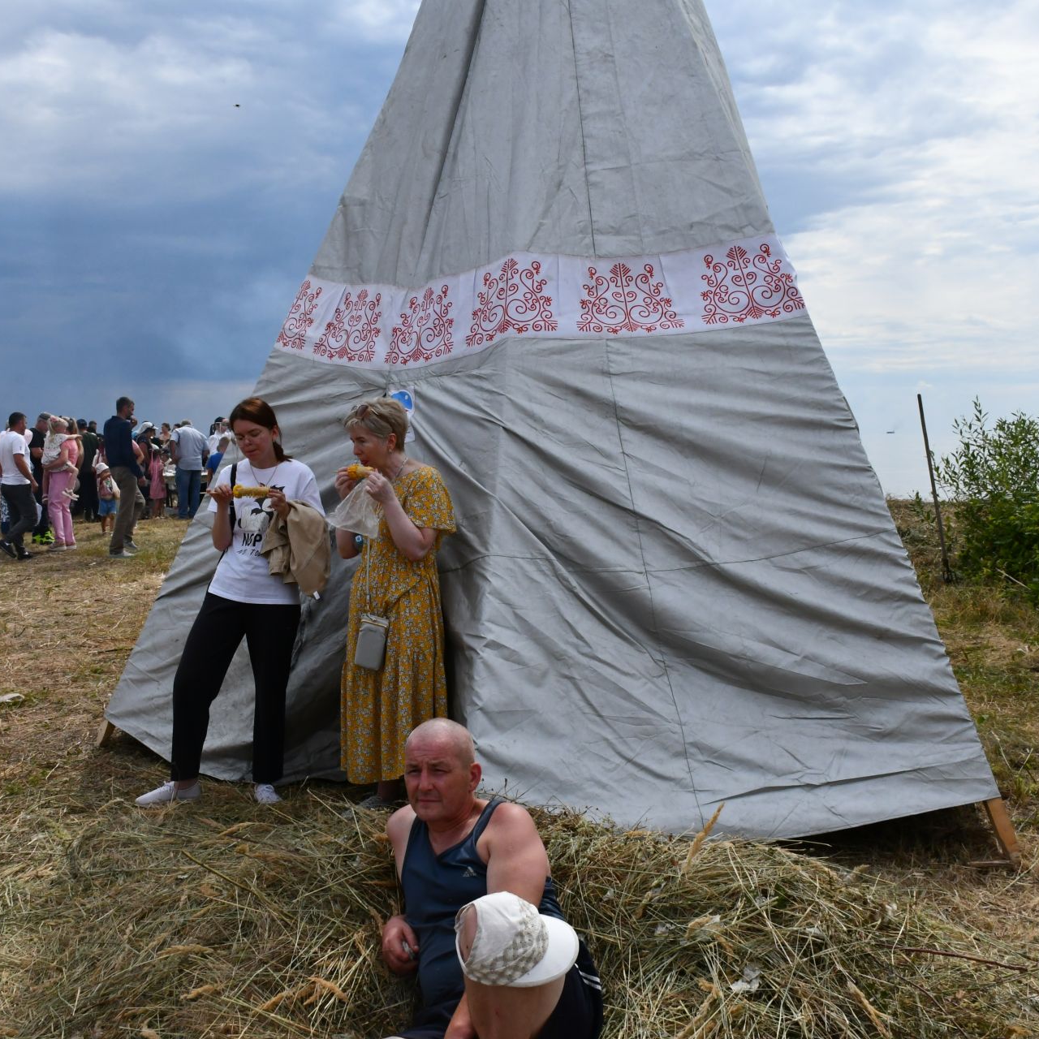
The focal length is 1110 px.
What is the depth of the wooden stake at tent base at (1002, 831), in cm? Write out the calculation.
Opposite edges: (993, 797), (1017, 866)
Actual span ≈ 24.8 cm
Span in the image = sqrt((1017 - 993)^2 + (866 - 797)^2) = 73 px
Depth = focal length * actual span / span in the image = 1110 * 24.8 / 73 = 377.1 cm
